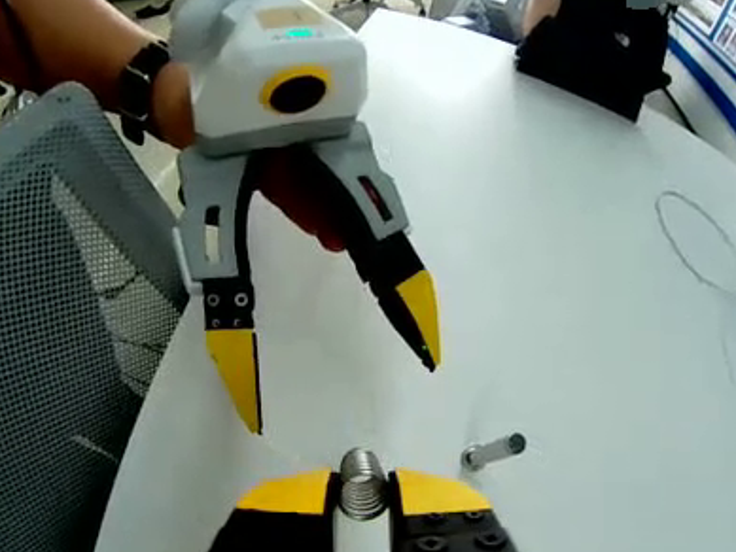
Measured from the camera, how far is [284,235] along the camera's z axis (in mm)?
297

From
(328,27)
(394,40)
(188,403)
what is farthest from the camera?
(394,40)

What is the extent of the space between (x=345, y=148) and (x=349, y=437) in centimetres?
16.4

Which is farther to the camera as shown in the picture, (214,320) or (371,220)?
(371,220)

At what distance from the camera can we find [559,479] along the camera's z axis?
0.221 m

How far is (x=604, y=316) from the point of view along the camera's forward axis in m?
0.297

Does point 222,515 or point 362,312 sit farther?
point 362,312

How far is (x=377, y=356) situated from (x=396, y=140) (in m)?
0.223

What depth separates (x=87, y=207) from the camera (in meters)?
0.190

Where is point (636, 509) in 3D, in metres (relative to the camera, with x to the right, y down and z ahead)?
(0.201, 0.173, 0.209)

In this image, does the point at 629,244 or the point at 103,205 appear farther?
the point at 629,244

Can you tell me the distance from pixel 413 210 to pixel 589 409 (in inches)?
8.34

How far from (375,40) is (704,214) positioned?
546mm

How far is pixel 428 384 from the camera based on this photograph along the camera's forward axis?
0.249 metres

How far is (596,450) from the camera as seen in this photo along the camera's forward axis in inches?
9.18

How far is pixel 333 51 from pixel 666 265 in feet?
1.341

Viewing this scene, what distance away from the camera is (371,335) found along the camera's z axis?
0.861 feet

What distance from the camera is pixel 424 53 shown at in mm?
502

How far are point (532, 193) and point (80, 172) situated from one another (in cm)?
37.6

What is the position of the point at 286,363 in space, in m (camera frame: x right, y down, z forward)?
(-0.051, 0.055, 0.244)

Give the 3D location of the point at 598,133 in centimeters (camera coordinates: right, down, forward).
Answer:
(32.3, -20.1, 46.7)

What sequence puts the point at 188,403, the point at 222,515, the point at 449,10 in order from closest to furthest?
the point at 222,515, the point at 188,403, the point at 449,10

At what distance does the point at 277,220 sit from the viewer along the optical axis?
30.4 cm
